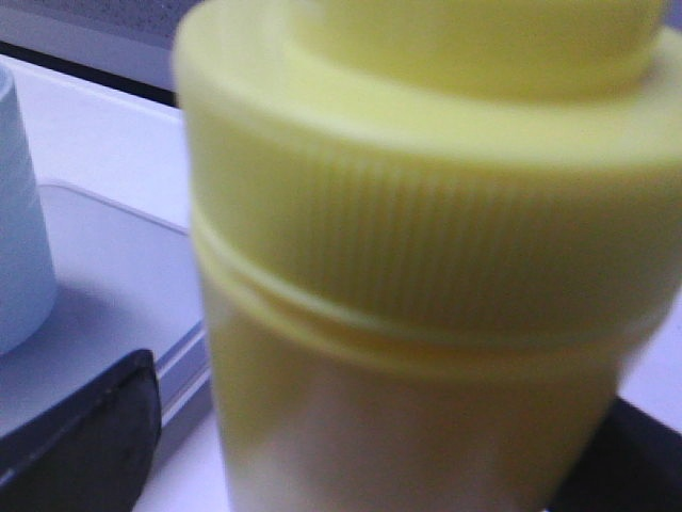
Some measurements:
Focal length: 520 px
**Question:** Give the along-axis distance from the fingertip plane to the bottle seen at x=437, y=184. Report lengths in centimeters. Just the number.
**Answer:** 0.7

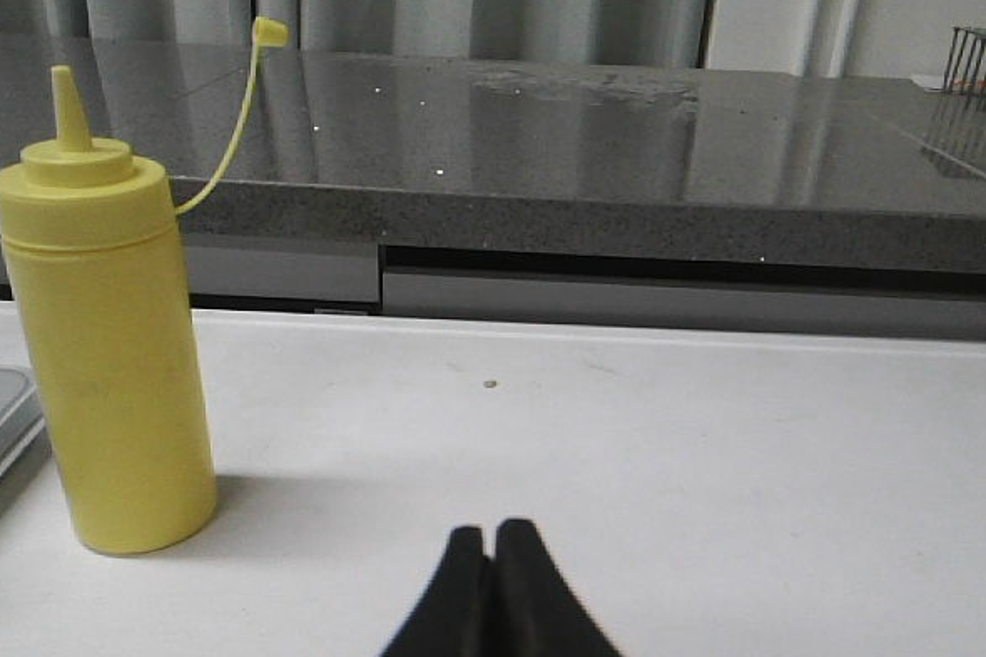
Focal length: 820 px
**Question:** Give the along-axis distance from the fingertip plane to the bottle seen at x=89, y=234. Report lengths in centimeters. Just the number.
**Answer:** 19.0

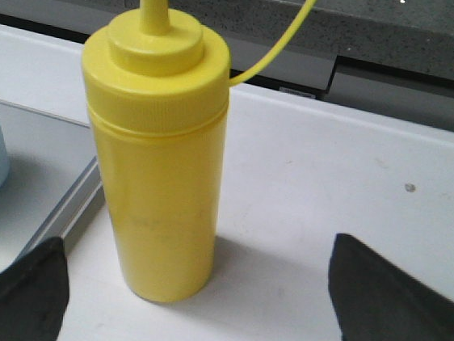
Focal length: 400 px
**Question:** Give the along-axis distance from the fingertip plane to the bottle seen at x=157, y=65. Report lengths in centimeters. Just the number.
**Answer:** 4.6

